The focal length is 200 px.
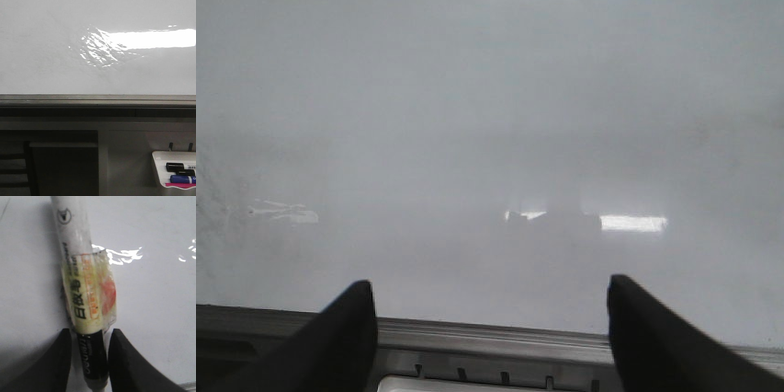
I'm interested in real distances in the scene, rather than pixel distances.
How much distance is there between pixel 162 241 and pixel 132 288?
34 millimetres

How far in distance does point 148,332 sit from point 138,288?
0.105 feet

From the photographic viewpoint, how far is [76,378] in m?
0.138

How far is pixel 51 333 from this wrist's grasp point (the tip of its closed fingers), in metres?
0.027

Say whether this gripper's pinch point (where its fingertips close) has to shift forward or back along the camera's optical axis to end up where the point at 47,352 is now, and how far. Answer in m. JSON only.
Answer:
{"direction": "back", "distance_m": 0.033}

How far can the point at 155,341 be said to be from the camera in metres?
0.143

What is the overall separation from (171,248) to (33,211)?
0.086 metres

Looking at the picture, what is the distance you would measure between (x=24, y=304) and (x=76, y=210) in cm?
6.5

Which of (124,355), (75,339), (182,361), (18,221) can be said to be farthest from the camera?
(182,361)

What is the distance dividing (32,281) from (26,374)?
6.0 cm

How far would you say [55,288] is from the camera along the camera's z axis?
0.121m

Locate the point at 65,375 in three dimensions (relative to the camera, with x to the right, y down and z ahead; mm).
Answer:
(-15, 37, 93)

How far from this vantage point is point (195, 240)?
130 millimetres

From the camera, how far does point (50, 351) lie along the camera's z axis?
0.088 m

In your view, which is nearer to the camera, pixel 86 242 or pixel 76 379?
pixel 86 242

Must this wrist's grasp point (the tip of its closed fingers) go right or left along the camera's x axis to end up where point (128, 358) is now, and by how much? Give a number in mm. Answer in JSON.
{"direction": "right", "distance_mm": 17}

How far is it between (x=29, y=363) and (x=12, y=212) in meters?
0.091

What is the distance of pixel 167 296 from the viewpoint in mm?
136

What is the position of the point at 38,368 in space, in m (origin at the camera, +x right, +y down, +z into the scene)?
(-0.021, 0.027, 0.074)

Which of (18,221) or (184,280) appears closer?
(18,221)

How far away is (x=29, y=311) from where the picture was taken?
0.121 metres

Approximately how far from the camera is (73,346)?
0.131 meters

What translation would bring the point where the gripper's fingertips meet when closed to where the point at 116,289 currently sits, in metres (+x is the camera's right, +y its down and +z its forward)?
(0.016, -0.031, 0.011)

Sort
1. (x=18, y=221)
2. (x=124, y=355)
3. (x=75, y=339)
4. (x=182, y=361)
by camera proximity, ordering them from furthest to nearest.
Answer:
1. (x=182, y=361)
2. (x=75, y=339)
3. (x=18, y=221)
4. (x=124, y=355)

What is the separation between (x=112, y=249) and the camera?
0.398 ft

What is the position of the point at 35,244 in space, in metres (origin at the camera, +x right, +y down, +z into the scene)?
(-0.035, -0.028, 0.112)
